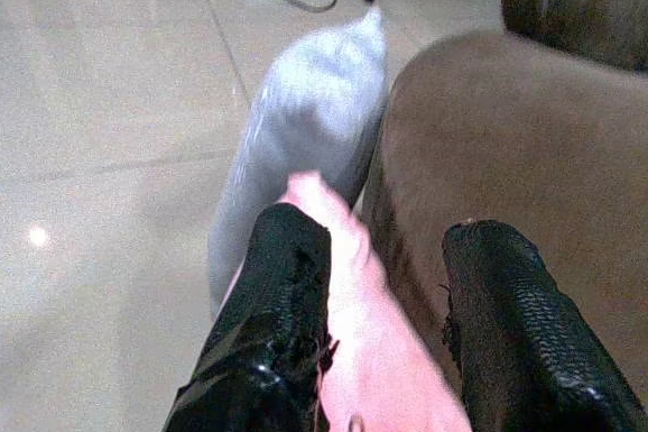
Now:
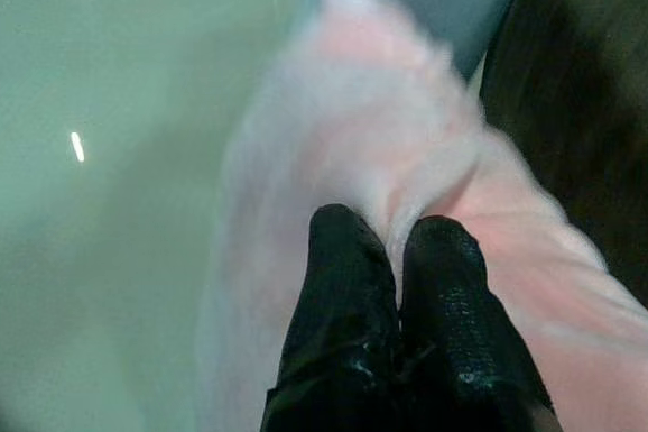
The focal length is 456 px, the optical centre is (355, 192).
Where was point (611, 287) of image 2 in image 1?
[362, 323]
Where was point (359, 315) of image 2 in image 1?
on the gripper
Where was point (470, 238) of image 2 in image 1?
on the gripper
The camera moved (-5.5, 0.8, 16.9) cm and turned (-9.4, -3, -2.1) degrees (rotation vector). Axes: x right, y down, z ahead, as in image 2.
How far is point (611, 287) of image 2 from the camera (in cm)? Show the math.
Match in image 1: (362, 323)
Lens distortion: small
With the camera's turn undone = (362, 323) rotated by (9.4, 3, 2.1) degrees = (382, 246)
Parallax in x = 382 - 611 = -229 px
Pixels from centre = 382 - 355 = 27 px
Depth = (focal length × move right - pixels from centre × move ahead) / parallax = (456 × (-5.5) - 27 × 16.9) / (-229) = (-2508 - 456.3) / (-229) = -2964.3 / (-229) = 12.9 cm
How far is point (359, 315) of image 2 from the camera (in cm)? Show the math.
Match in image 1: it moves with the camera, so can't triangulate
Depth by eye ≈ 6.4 cm
